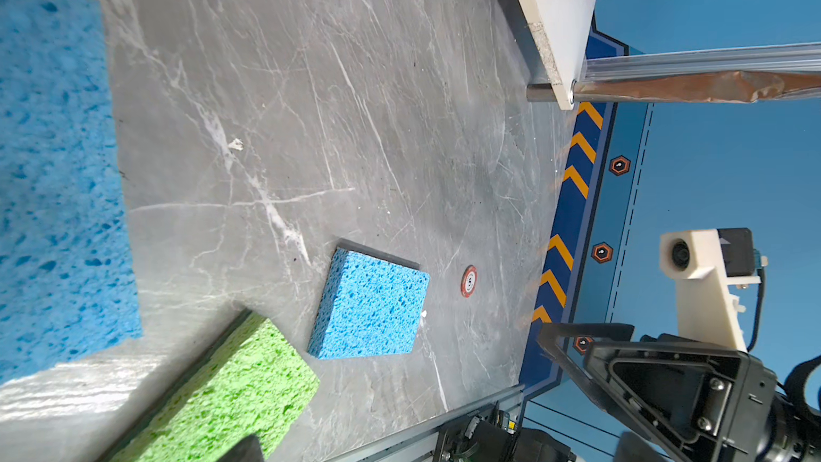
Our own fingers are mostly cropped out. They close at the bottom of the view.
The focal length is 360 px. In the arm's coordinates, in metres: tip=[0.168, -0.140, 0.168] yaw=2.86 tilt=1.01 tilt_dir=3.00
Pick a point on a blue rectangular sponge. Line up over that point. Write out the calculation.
Blue rectangular sponge: pixel (40, 290)
Spot straight below the gripper: (155, 299)
Gap right in the picture ≈ -0.038 m
Gap up in the picture ≈ 0.027 m
Picture right, in the arm's axes = (cos(yaw), sin(yaw)) = (cos(2.86), sin(2.86)) = (-0.961, 0.278)
Picture up, in the arm's axes = (-sin(yaw), cos(yaw)) = (-0.278, -0.961)
Move = gap right × picture right + gap up × picture up = -0.038 × (-0.961, 0.278) + 0.027 × (-0.278, -0.961) = (0.029, -0.037) m
New position = tip + move = (0.168, -0.140) + (0.029, -0.037) = (0.197, -0.177) m
Length of the move = √(0.029² + (-0.037)²) = 0.047 m
Already lined up (within 0.02 m)? 0.047 ≥ 0.02, so no
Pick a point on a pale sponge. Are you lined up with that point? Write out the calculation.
Pale sponge: pixel (245, 393)
Spot straight below the gripper: (155, 299)
Gap right in the picture ≈ 0.022 m
Gap up in the picture ≈ -0.059 m
Picture right, in the arm's axes = (cos(yaw), sin(yaw)) = (cos(2.86), sin(2.86)) = (-0.961, 0.278)
Picture up, in the arm's axes = (-sin(yaw), cos(yaw)) = (-0.278, -0.961)
Move = gap right × picture right + gap up × picture up = 0.022 × (-0.961, 0.278) + (-0.059) × (-0.278, -0.961) = (-0.005, 0.063) m
New position = tip + move = (0.168, -0.140) + (-0.005, 0.063) = (0.163, -0.077) m
Length of the move = √((-0.005)² + 0.063²) = 0.063 m
Lined up (within 0.02 m)? 0.063 ≥ 0.02, so no
